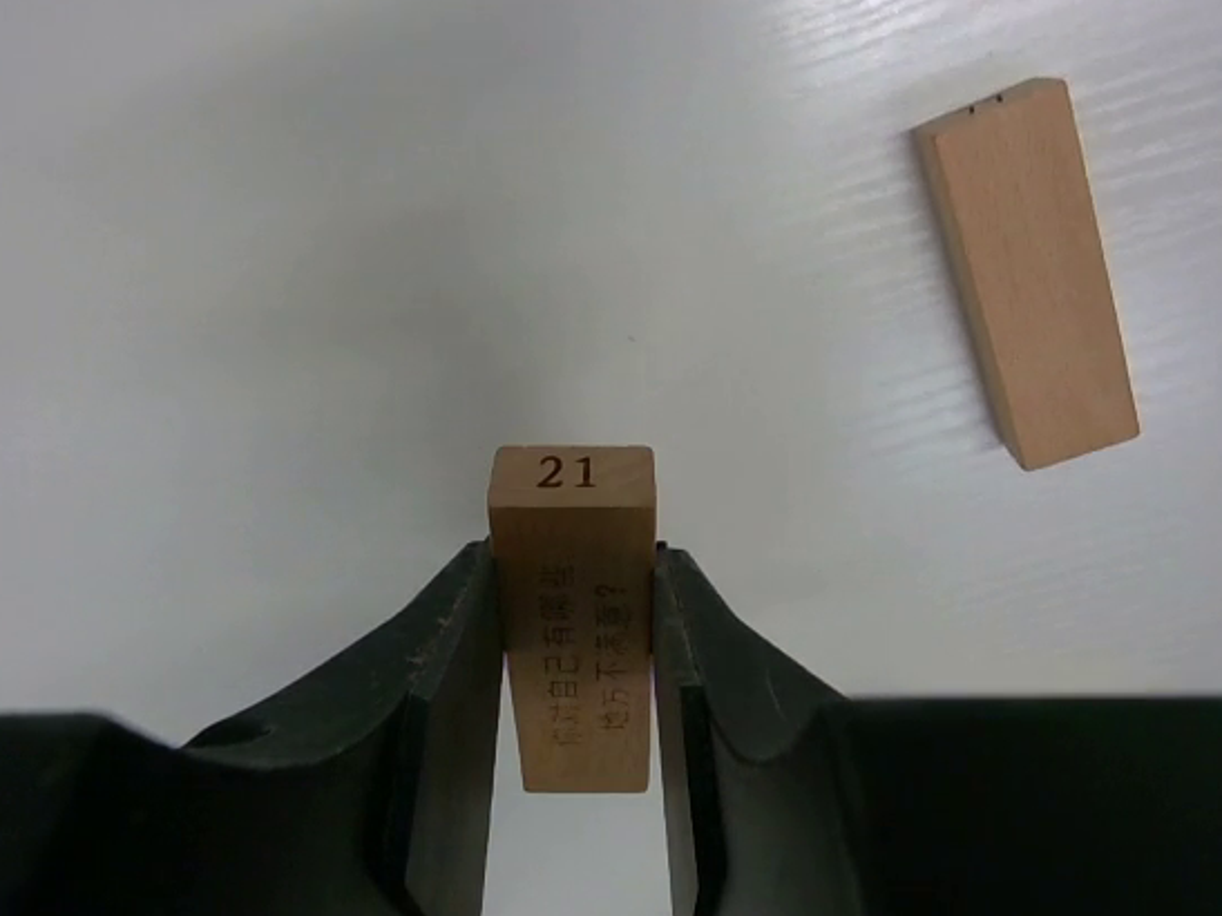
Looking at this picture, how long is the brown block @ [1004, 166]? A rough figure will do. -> In the real world, the longest dimension of the brown block @ [1004, 166] is about 3 in.
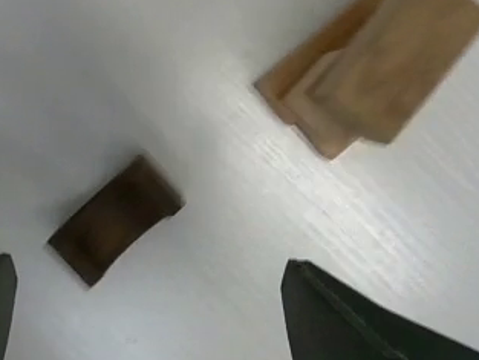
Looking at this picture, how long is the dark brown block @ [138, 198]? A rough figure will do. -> In the real world, the longest dimension of the dark brown block @ [138, 198] is about 2 in.
